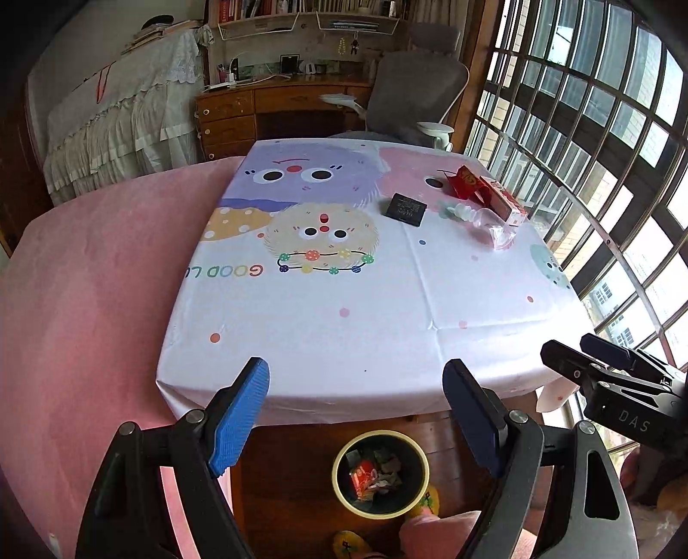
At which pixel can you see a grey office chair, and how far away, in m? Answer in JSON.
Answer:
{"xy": [413, 95], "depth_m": 0.961}

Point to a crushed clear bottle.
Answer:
(482, 219)

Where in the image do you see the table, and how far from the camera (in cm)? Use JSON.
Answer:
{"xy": [344, 336], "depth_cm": 29.7}

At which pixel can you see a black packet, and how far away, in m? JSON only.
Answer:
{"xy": [405, 209], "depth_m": 0.431}

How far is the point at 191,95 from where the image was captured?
101.9cm

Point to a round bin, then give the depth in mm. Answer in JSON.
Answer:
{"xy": [382, 472], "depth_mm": 672}

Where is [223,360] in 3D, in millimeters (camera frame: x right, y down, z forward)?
(-145, 74, 263)

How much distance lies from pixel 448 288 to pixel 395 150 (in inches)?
18.89

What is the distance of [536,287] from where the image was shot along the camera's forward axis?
377 millimetres

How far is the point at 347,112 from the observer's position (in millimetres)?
1216

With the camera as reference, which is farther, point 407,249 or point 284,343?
point 407,249

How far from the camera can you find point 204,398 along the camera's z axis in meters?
0.250

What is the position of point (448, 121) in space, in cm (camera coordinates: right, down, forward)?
(45.6, -83.5, 103.0)

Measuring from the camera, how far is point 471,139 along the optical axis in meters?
1.086

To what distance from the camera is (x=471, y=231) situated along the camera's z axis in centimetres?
44.6

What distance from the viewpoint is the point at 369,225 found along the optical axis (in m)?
0.419

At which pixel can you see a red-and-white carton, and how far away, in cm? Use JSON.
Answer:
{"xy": [503, 201], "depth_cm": 46.5}

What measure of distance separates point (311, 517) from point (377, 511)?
27.1 centimetres

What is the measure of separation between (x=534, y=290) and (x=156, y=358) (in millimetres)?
681

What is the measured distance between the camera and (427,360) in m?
0.286

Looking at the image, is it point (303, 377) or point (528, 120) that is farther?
point (528, 120)

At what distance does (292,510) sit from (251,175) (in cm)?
95.0

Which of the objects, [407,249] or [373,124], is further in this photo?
[373,124]
